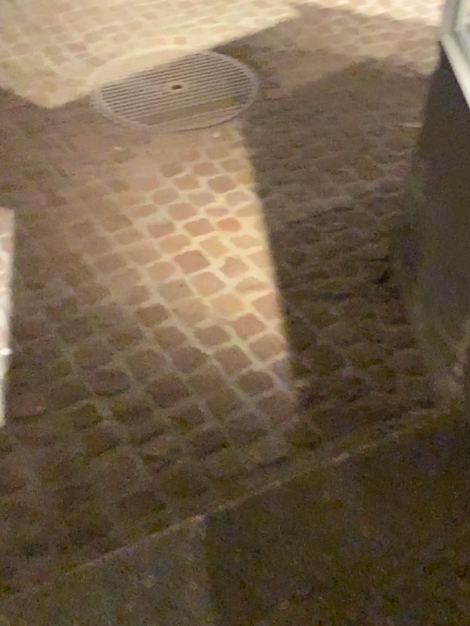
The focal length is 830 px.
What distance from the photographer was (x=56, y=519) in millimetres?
1977

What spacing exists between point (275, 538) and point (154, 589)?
0.28 m

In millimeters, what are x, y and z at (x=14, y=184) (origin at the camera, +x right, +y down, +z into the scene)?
(-793, -463, 2967)

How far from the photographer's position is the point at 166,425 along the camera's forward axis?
85.5 inches

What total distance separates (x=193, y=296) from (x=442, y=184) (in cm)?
82

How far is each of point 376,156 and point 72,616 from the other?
6.75 ft

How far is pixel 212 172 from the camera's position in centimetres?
303

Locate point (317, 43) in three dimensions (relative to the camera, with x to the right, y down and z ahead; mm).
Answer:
(387, -1252, 3824)

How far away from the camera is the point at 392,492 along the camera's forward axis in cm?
187

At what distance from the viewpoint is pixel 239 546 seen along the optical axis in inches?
70.3

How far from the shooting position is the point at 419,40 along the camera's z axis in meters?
3.84

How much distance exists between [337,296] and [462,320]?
507 mm

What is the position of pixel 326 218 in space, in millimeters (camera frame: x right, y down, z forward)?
(312, -322, 2825)

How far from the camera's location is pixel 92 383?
228 cm

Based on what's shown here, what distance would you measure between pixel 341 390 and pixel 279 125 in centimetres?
141

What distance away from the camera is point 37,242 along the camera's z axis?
2.73 metres

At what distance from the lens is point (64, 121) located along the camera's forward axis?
3279 mm

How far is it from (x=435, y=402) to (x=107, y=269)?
1.10 metres
